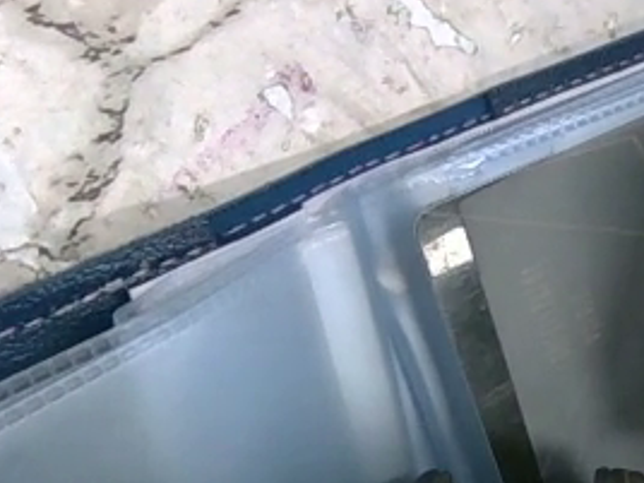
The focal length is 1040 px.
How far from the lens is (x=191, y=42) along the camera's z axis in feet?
0.438

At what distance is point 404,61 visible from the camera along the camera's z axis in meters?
0.144

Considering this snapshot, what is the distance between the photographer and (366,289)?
0.138 metres

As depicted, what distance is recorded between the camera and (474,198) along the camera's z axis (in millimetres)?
141

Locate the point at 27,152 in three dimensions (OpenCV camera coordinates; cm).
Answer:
(-3.1, -0.9, 12.8)

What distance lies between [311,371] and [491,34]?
0.176 feet

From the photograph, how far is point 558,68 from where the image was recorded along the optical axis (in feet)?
0.498

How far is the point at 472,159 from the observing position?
142mm

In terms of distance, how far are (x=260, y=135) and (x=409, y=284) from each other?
0.026 metres

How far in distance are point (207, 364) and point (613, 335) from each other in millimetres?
59

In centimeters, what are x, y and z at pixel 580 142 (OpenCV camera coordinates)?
(3.7, -1.4, 14.7)

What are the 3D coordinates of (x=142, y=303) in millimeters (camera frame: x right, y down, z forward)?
(-20, 8, 129)

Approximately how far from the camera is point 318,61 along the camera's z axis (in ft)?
0.458

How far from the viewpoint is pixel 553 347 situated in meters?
0.145

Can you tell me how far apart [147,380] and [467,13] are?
6.5cm

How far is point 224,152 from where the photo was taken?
136 millimetres

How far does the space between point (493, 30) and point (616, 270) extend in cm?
3.8
